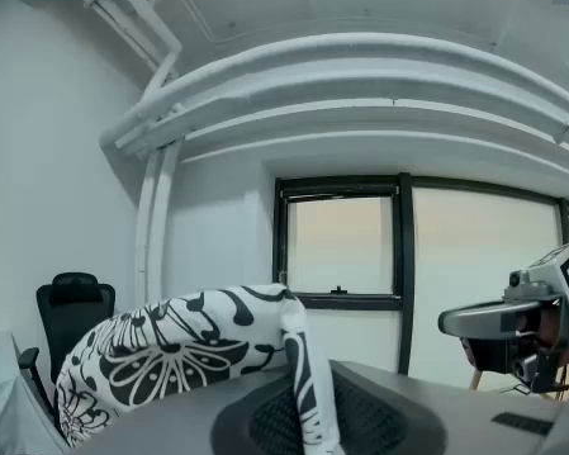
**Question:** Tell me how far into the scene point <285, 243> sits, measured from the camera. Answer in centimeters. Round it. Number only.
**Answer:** 139

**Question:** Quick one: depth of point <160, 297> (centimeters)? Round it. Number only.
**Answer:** 111

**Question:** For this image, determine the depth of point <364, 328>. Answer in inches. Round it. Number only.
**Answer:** 43

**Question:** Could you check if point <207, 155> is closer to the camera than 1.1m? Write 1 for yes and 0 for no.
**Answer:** 0

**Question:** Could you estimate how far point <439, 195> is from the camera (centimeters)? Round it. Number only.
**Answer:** 110

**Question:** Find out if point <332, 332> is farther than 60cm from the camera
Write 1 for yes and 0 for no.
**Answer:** 1

